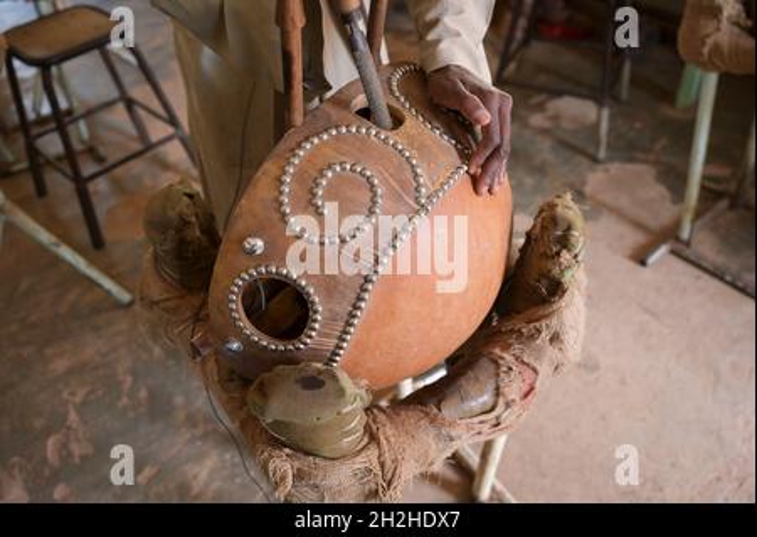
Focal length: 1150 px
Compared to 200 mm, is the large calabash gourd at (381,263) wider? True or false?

True.

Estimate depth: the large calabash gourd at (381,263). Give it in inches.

Around 55.2 in.

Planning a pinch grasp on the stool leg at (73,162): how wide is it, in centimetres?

Around 2.4 cm.

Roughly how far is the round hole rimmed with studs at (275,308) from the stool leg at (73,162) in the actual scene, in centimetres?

Around 126.2 cm.

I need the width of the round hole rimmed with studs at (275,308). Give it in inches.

Around 5.0 in.

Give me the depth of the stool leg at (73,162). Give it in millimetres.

Around 2598 mm.

